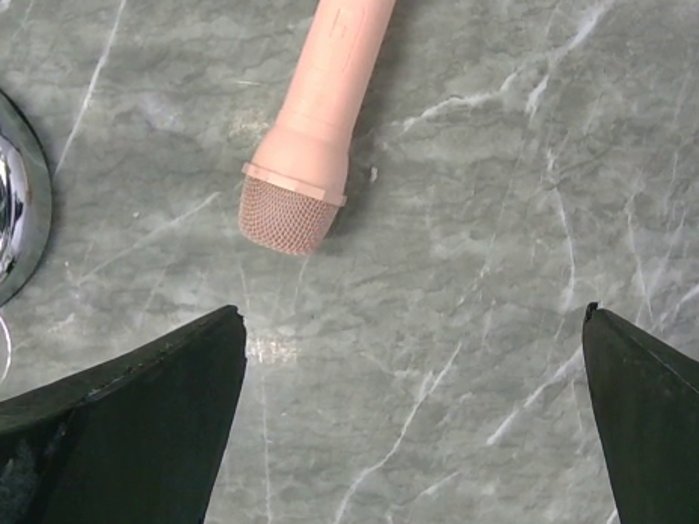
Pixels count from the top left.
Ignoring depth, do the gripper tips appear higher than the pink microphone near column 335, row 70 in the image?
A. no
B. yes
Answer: A
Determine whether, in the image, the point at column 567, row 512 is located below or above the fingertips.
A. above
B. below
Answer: B
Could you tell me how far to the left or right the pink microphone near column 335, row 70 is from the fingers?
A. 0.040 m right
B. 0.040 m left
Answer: B
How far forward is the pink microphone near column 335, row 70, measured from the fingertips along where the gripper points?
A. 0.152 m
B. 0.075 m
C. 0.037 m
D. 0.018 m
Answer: A
